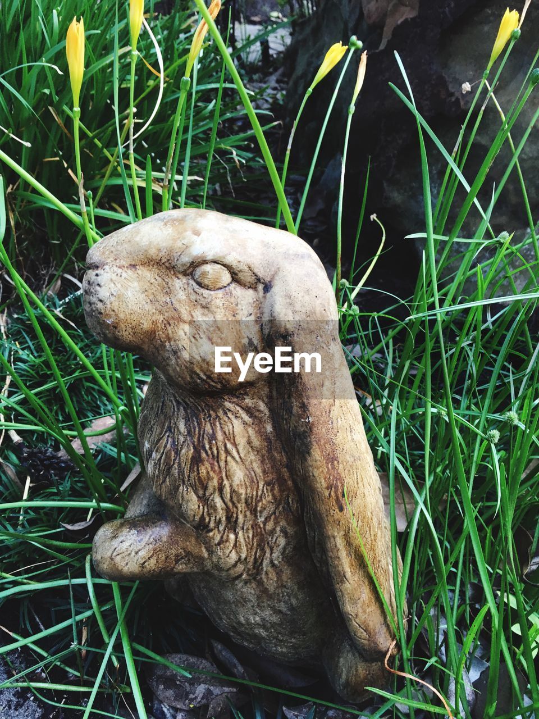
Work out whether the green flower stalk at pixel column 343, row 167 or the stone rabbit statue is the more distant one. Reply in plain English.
The farther one is the green flower stalk.
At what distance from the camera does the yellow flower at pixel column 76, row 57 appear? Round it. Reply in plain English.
Somewhere near 58cm.
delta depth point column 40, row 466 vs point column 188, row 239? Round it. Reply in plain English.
Around 27cm deeper.
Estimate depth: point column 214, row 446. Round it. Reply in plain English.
59cm or so.
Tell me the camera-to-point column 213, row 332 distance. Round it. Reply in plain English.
Close to 56cm.
